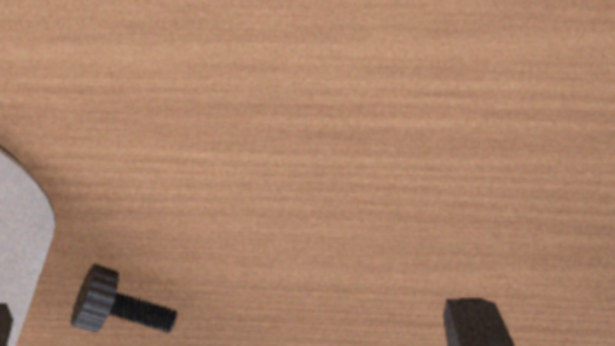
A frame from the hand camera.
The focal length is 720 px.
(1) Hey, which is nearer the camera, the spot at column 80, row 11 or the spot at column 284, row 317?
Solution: the spot at column 80, row 11
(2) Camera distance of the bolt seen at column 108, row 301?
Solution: roughly 0.208 m
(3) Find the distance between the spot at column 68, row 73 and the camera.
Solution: roughly 0.153 m
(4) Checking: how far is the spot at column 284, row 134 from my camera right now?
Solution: roughly 0.164 m
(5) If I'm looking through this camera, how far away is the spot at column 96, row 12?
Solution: roughly 0.139 m
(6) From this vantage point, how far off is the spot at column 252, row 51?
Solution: roughly 0.145 m
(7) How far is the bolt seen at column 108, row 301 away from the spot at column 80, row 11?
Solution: roughly 0.099 m
